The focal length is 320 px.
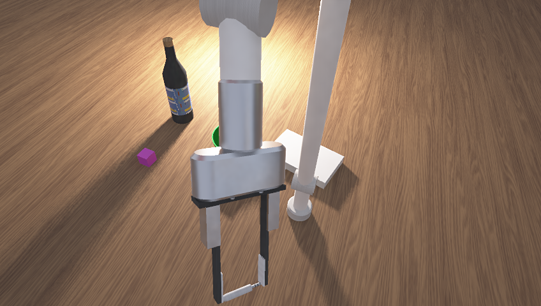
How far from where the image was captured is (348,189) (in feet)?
3.193

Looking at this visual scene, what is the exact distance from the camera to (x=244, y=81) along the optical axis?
29.7 centimetres

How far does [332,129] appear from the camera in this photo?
1.155 metres

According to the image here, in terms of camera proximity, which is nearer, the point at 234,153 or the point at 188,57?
the point at 234,153

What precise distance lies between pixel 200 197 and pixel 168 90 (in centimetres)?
81.8

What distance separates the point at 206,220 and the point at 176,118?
86.8 centimetres

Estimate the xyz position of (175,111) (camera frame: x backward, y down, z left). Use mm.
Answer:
(-1100, -144, 329)

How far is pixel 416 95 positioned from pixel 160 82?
1059 mm

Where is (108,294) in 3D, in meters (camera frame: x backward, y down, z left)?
(-0.733, 0.325, 0.372)

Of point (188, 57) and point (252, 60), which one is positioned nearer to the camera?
point (252, 60)

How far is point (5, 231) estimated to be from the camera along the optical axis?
828mm

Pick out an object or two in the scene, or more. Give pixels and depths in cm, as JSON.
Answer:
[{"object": "cube", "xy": [147, 157], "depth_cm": 97.5}, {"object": "plug", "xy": [239, 292], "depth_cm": 37.6}, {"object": "bottle", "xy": [177, 85], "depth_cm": 102.3}]

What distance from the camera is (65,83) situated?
127.3cm

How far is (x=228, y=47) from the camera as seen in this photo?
0.292m

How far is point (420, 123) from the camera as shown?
3.946 ft

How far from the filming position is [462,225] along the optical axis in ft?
2.958

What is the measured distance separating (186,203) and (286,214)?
0.942 feet
